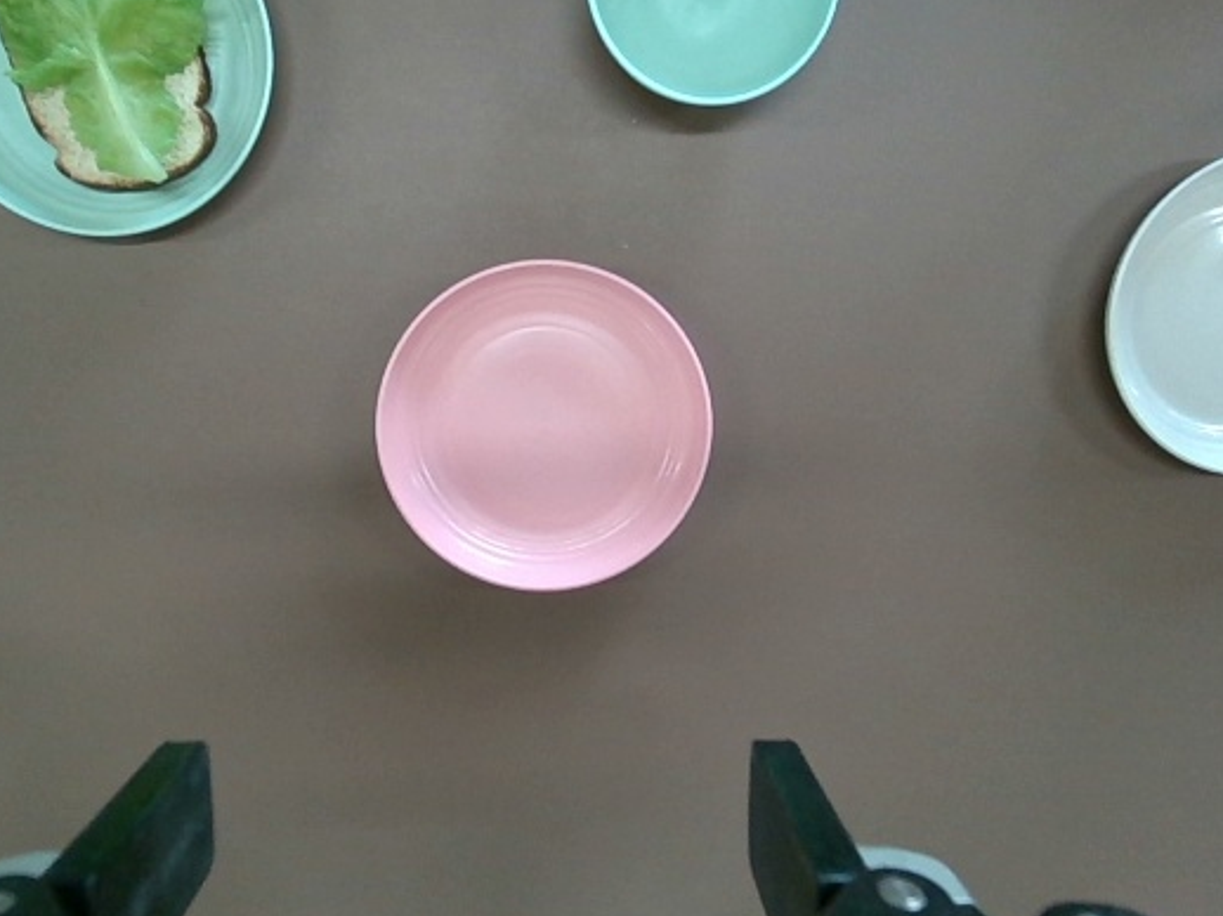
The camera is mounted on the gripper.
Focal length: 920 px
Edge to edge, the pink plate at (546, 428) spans 198 mm.
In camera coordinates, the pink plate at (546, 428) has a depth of 563 mm.
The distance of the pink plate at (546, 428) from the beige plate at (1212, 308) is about 410 mm.
